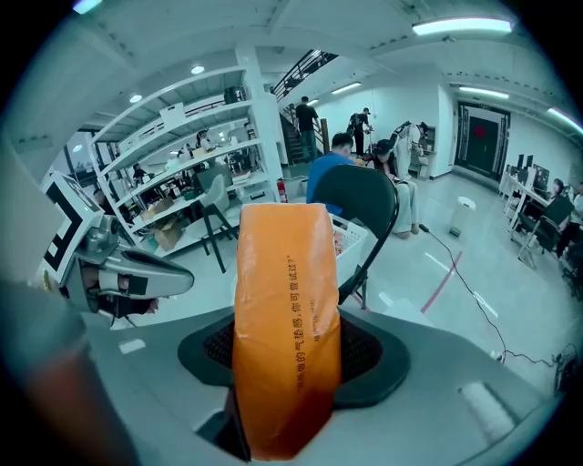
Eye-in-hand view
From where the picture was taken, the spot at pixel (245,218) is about 8 cm away.
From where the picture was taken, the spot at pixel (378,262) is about 102 cm away.
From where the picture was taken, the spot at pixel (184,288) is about 14 cm away.
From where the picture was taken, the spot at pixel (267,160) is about 172 cm away.
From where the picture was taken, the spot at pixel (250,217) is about 8 cm away.
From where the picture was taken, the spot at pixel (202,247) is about 166 cm away.
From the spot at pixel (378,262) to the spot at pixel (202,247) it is 202 cm.
